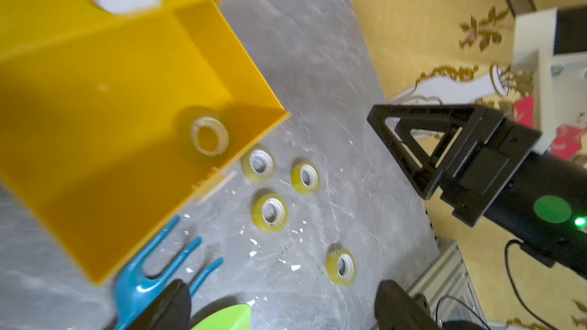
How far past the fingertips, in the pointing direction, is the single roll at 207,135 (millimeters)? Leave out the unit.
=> 164
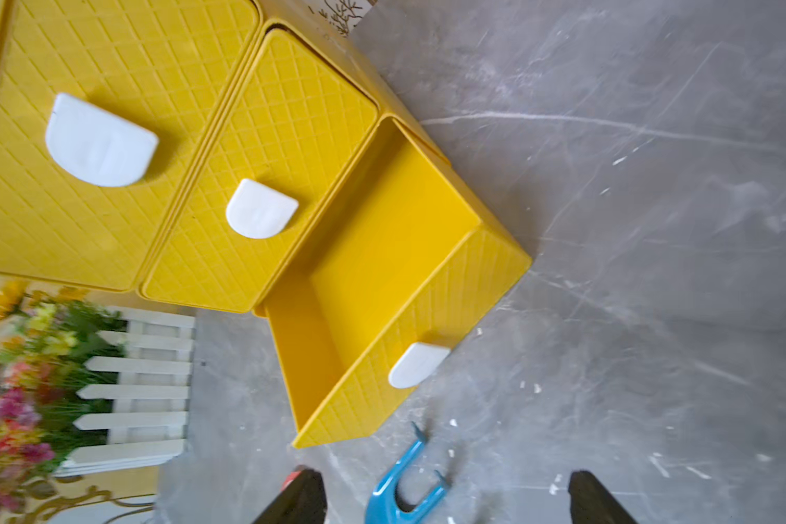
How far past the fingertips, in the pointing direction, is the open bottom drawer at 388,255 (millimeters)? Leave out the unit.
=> 223
